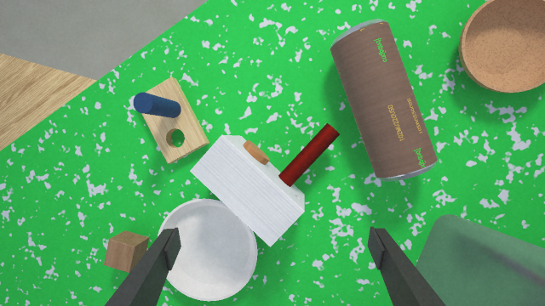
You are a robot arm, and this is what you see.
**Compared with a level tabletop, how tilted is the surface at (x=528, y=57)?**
26°

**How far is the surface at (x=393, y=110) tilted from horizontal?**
1°

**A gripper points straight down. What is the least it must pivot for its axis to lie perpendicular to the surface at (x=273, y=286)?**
0°

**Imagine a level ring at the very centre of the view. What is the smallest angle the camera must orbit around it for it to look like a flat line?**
83°

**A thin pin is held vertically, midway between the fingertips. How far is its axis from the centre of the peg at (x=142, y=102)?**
14.4 centimetres

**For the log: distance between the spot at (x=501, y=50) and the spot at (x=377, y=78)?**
13.7 centimetres

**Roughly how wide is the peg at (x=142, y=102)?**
1.8 centimetres

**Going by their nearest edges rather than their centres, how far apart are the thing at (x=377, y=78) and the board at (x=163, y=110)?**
14.6 centimetres

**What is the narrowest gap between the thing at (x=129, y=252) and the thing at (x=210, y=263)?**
1.7 centimetres

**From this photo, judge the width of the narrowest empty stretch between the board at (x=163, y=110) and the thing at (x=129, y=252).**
8.7 centimetres

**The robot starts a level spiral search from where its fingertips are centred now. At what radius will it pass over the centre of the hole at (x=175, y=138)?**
12.8 centimetres

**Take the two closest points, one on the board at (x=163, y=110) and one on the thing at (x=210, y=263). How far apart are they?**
4.4 centimetres

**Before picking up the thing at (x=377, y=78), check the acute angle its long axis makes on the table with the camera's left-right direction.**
70°

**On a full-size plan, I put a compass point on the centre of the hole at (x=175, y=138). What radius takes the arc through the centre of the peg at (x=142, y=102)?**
3.0 centimetres

